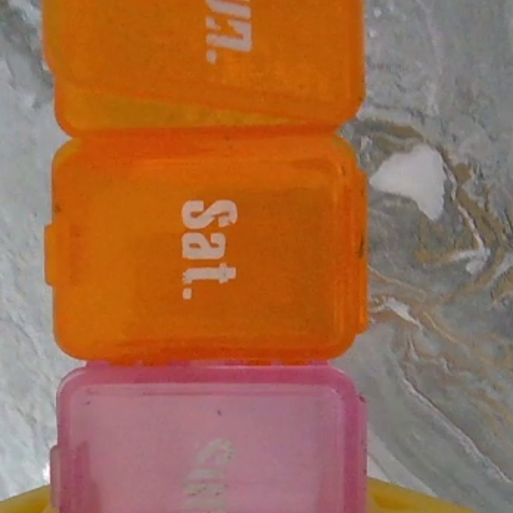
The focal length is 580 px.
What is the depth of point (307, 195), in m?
0.070
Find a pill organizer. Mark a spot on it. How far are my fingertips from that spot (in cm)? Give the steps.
Where the fingertips would meet: pixel (210, 507), depth: about 9.3 cm
Pill organizer: pixel (196, 248), depth: about 7.1 cm
Forward = object depth - fingertip depth = 7.1 - 9.3 = -2.2 cm
Right of the fingertips: about -0.2 cm
Down from the fingertips: about -4.0 cm
Total distance = sqrt(forward^2 + right^2 + down^2) = sqrt((-2.2)^2 + (-0.2)^2 + (-4.0)^2) = 4.6 cm
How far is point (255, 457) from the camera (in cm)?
7.1
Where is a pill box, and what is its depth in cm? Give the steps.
Pixel: (196, 472)
Opposite edges: (52, 475), (363, 475)
Span in pixels = 363 - 52 = 311 px
Actual span: about 3.9 cm
Distance = focal length * actual span / span in pixels = 580 * 3.9 / 311 = 7.3 cm
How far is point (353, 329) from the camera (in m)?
0.071
